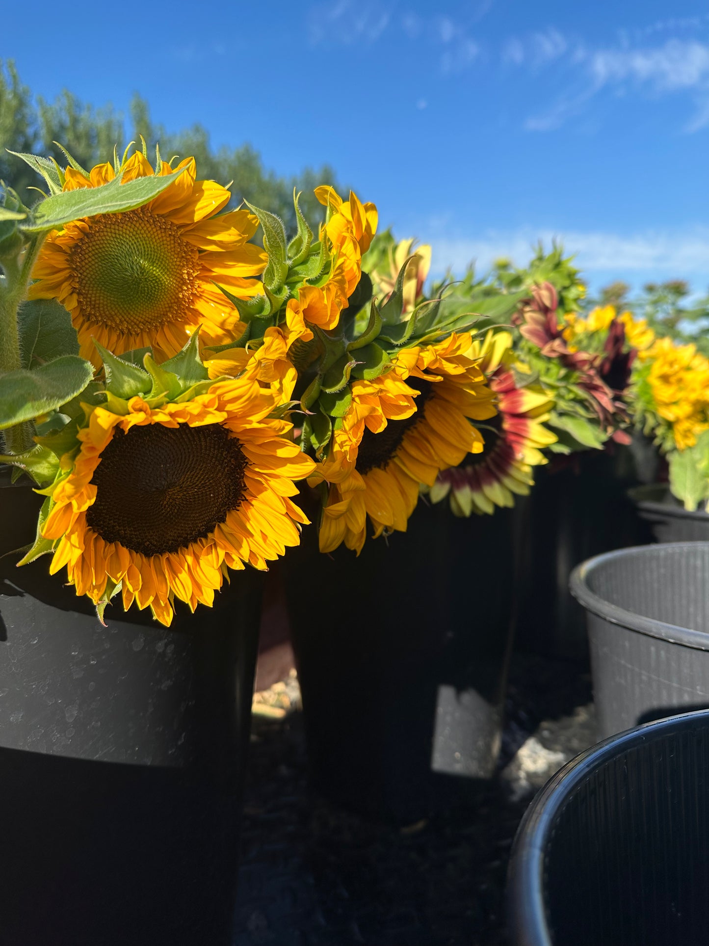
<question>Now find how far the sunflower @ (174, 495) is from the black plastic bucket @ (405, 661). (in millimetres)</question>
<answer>approx. 396 millimeters</answer>
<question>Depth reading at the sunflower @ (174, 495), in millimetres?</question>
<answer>approx. 540 millimeters</answer>
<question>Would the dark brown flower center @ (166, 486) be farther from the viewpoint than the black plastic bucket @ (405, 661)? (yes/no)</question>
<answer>no</answer>
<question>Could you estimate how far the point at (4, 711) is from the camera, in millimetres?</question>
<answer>approx. 536 millimeters</answer>
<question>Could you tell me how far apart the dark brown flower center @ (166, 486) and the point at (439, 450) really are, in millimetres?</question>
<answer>approx. 213 millimeters</answer>
